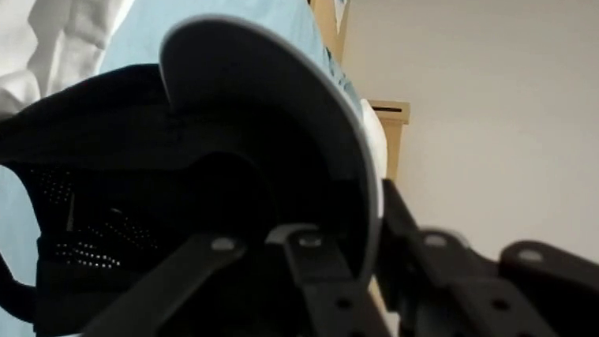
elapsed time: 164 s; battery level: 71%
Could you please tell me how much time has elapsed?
164 seconds
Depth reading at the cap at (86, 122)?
0.6 feet.
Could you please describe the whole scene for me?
A black cap with a pale-edged brim and small perforations is close to the camera, with dark gripper fingers in front of it. Behind it are light blue and white fabrics, some light wooden parts and a plain pale wall.
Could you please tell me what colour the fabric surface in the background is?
Light blue
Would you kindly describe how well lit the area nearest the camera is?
It is dark and shadowy.
